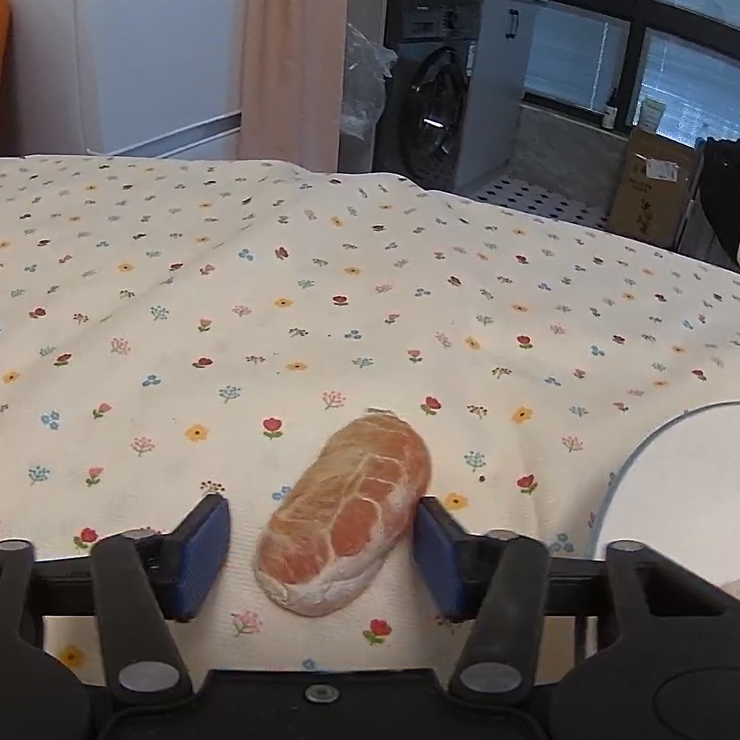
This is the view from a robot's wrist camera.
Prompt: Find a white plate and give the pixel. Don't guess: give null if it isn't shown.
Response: <734, 480>

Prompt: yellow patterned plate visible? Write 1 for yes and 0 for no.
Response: 0

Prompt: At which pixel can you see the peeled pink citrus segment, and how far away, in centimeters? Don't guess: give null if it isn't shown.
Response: <345, 519>, 13.3cm

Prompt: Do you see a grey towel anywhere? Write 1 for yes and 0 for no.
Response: 0

